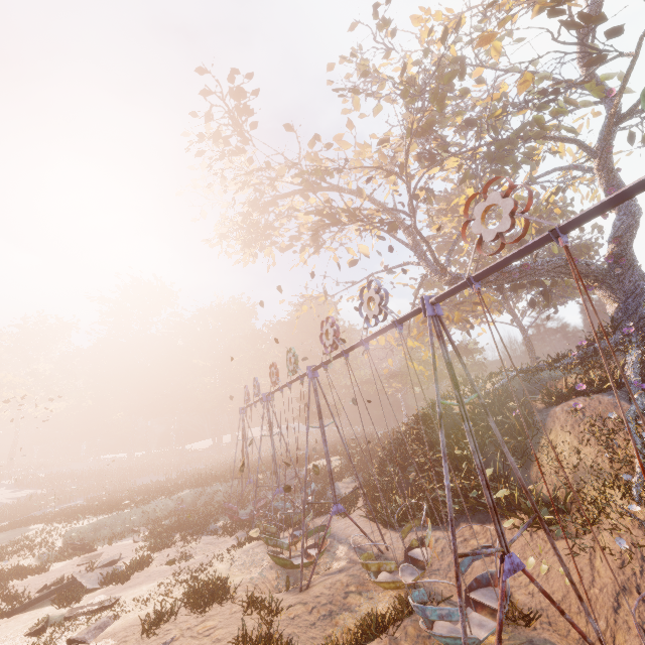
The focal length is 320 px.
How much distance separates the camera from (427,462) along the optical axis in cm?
1420

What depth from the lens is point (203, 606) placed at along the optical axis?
872 centimetres

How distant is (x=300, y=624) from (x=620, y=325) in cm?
1804

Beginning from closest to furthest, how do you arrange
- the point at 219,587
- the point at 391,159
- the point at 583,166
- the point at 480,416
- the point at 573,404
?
the point at 219,587 < the point at 573,404 < the point at 480,416 < the point at 583,166 < the point at 391,159

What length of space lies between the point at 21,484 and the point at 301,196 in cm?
5524

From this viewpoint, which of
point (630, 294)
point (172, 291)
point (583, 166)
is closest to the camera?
point (630, 294)

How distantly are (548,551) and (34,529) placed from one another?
31.6 metres

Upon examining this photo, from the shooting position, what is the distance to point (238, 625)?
790 cm

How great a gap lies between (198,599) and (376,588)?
5272 millimetres

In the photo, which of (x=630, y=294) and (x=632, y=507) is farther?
(x=630, y=294)

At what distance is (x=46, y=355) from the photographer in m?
59.4

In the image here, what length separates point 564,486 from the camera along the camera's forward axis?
10219 millimetres

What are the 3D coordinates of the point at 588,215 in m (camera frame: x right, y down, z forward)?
(3.26, -1.32, 3.96)

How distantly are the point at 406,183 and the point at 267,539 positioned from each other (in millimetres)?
16613

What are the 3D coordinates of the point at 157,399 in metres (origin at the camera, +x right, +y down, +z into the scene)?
(-30.91, 14.46, 60.50)

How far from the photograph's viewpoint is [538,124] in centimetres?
1308

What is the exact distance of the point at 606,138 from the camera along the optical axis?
16672 mm

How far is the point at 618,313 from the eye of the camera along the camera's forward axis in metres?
15.7

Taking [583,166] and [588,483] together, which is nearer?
[588,483]

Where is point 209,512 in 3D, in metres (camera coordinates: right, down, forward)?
(-7.49, 12.55, 21.31)

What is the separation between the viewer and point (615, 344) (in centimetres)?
1512

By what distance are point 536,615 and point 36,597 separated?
15.7 m

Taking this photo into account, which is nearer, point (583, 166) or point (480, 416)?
point (480, 416)
